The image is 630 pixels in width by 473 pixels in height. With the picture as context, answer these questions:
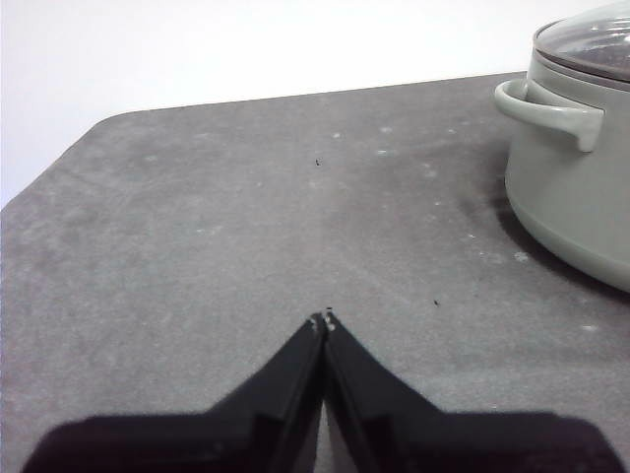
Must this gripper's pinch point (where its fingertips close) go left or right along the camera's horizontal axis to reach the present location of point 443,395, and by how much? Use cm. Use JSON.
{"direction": "right", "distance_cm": 6.6}

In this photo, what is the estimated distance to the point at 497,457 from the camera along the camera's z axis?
52mm

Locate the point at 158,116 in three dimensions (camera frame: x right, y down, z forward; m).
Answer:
(-0.259, -0.191, 0.713)

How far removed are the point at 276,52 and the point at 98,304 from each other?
0.511m

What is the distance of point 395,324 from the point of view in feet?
0.961

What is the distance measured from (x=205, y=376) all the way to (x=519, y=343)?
19.1 centimetres

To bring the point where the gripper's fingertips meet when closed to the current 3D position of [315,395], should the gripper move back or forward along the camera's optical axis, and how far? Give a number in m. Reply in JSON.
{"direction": "back", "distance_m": 0.020}

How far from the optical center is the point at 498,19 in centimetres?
70.7

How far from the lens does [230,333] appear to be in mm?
299

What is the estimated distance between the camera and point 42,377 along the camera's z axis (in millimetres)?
283

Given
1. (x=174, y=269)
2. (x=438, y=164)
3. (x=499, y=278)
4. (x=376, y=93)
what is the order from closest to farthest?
(x=499, y=278), (x=174, y=269), (x=438, y=164), (x=376, y=93)

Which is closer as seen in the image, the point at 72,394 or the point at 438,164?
the point at 72,394

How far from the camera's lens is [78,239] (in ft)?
1.374

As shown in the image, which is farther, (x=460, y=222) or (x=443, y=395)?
(x=460, y=222)

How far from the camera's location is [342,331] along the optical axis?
0.114m

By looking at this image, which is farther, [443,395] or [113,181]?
[113,181]

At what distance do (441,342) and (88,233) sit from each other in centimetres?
34.0

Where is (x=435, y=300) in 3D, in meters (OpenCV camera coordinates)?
(0.078, 0.044, 0.308)

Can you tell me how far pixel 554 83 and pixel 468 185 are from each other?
166 millimetres

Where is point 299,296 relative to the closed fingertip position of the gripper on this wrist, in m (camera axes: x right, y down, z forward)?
(-0.016, 0.016, 0.192)

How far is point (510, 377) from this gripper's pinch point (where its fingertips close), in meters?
0.167

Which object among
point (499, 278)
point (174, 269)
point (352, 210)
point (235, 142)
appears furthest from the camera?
point (235, 142)

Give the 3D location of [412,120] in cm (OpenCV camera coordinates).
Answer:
(12.1, -15.5, 59.7)

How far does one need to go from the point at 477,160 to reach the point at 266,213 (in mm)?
235

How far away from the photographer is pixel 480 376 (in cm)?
25.4

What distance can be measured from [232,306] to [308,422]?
0.225 meters

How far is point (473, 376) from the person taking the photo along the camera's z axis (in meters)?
0.254
